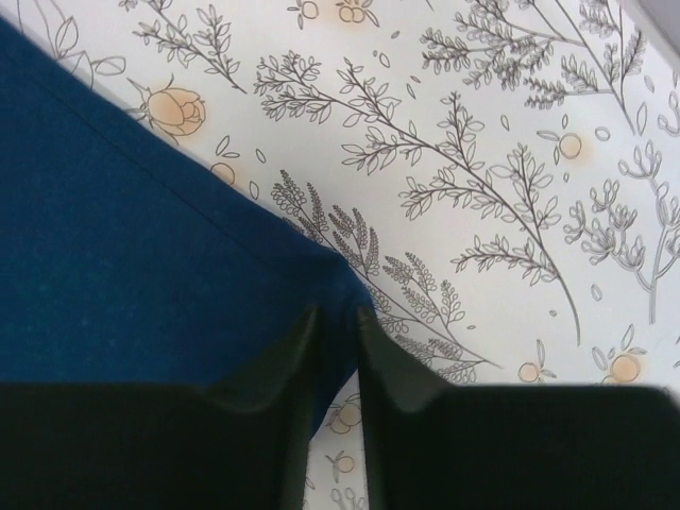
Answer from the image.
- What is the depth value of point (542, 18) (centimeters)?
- It's about 15.2 cm away.
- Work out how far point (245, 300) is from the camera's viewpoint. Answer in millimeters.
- 149 mm from the camera.
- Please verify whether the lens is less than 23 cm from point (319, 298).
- yep
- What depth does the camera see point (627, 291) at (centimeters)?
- 16.7 cm, roughly.
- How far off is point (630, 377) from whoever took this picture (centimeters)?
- Depth: 17.1 cm.
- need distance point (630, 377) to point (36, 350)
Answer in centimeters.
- Approximately 22.7 cm.
